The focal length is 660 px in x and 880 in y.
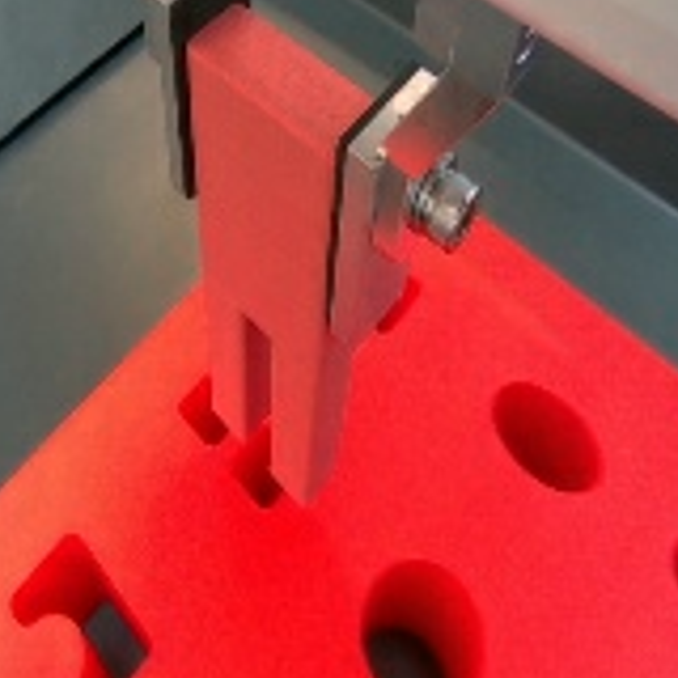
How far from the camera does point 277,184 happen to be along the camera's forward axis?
0.409 ft

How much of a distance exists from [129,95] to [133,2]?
52 millimetres

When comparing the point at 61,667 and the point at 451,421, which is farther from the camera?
the point at 451,421

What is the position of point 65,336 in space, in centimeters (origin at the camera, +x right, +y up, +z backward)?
(-12.5, 0.1, -28.9)

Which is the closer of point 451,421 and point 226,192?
point 226,192

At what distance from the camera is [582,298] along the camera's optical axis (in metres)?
0.26

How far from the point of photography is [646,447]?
0.23 meters

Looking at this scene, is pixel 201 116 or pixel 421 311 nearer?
pixel 201 116

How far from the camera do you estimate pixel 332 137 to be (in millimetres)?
113

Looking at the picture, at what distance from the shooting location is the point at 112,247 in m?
0.31

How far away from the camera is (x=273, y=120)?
117 millimetres

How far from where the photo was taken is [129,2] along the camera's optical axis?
1.243 ft

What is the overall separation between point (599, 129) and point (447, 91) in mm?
278

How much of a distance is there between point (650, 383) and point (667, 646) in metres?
0.07

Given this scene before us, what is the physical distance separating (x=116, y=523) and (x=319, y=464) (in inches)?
2.86

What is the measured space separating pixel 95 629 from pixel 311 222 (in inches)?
6.61

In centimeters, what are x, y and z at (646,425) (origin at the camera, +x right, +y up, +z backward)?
(10.1, -2.2, -23.3)

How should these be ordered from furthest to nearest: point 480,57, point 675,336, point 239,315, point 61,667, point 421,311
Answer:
point 675,336 > point 421,311 > point 61,667 > point 239,315 > point 480,57

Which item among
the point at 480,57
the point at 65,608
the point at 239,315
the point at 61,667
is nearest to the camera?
the point at 480,57

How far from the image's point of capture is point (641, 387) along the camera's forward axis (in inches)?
9.46

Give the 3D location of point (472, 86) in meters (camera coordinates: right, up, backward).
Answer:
(0.020, 0.029, -0.107)

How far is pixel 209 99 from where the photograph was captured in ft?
0.41

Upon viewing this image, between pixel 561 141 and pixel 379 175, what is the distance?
0.953 ft
